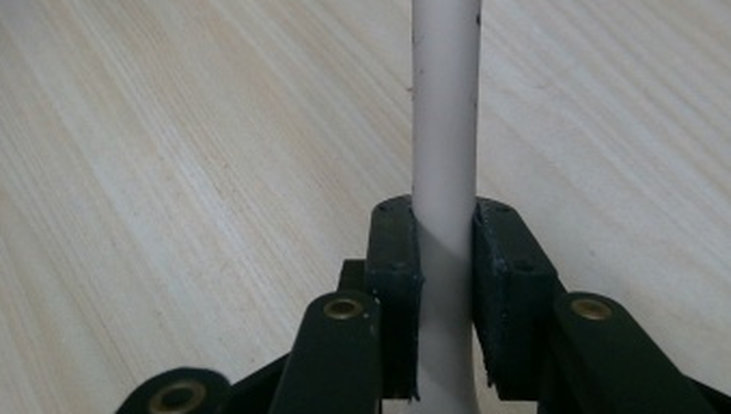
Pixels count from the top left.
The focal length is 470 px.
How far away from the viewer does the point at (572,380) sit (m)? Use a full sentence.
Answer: The z-distance from the camera to the point at (572,380) is 0.061 m.
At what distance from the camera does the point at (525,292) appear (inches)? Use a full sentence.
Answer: The point at (525,292) is at a depth of 2.8 in.
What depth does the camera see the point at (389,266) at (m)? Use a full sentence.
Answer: The range from the camera to the point at (389,266) is 0.075 m.
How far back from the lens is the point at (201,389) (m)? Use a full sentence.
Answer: The z-distance from the camera to the point at (201,389) is 0.060 m.
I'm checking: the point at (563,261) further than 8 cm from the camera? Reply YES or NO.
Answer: YES
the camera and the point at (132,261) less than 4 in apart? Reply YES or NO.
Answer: NO
